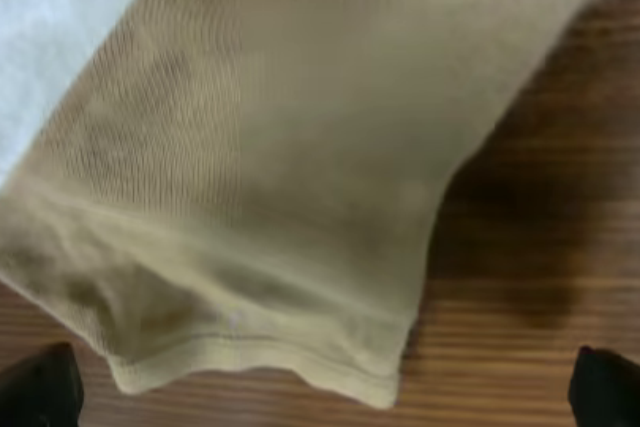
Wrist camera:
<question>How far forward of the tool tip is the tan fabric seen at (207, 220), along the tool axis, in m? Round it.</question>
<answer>About 0.02 metres</answer>
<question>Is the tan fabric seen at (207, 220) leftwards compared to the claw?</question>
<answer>Yes</answer>
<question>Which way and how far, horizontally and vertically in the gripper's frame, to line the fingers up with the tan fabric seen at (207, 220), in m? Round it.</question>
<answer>0.03 metres to the left, then 0.02 metres up</answer>
